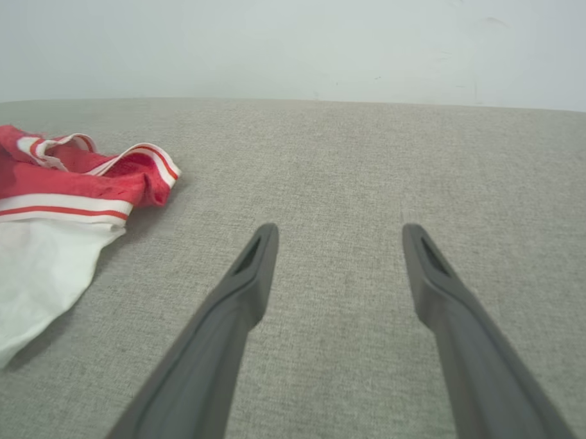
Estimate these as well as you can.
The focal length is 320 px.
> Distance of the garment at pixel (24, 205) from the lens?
Around 22.3 centimetres.
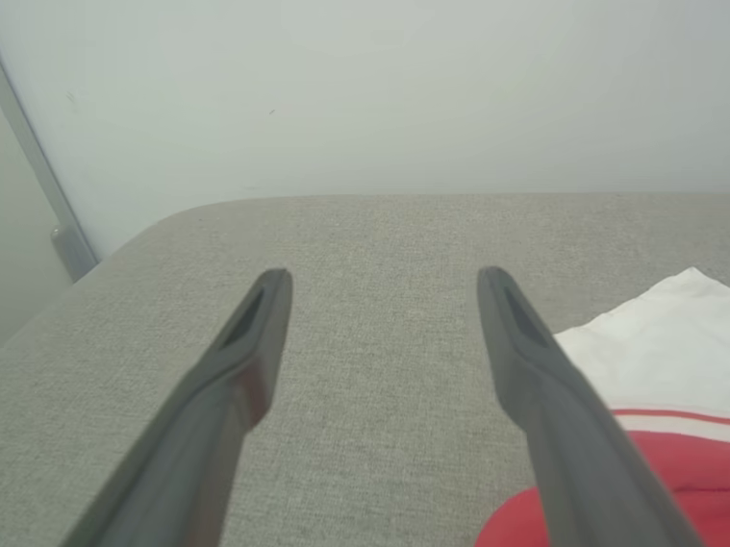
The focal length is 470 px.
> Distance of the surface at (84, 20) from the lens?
Around 61.9 centimetres.
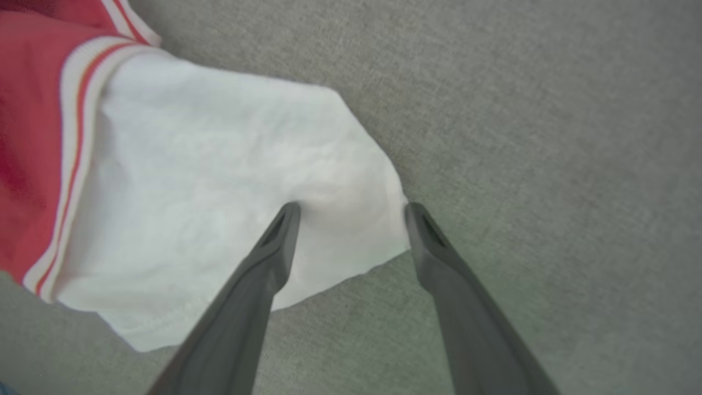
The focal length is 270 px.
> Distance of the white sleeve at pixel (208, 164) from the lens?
Around 10.5 centimetres.
